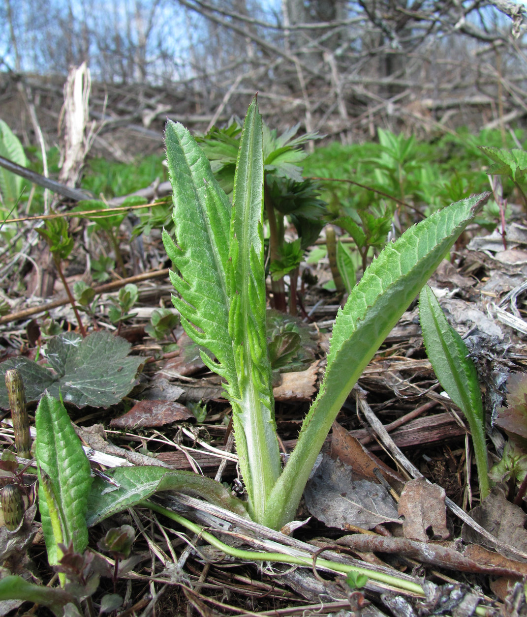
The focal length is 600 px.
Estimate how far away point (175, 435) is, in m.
0.277
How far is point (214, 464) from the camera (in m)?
0.264
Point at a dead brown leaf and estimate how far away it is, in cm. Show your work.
Pixel: (347, 497)
Edges: (309, 481), (398, 519)
Size in pixels = √((398 - 309)² + (519 - 481)²) = 97 px
Actual size ≈ 3.9 cm
Depth = focal length · actual size / size in pixels = 600 · 3.9 / 97 = 24.1 cm
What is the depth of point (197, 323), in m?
0.236
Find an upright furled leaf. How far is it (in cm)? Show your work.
Pixel: (253, 323)
Edges: (253, 101), (259, 520)
Size in pixels = √((259 - 253)² + (520 - 101)²) = 419 px
Actual size ≈ 15.9 cm
Depth = focal length · actual size / size in pixels = 600 · 15.9 / 419 = 22.8 cm
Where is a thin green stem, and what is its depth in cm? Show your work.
Pixel: (283, 556)
Edges: (140, 505), (422, 593)
Size in pixels = √((422 - 140)² + (593 - 505)²) = 295 px
Actual size ≈ 10.4 cm
Depth = focal length · actual size / size in pixels = 600 · 10.4 / 295 = 21.2 cm
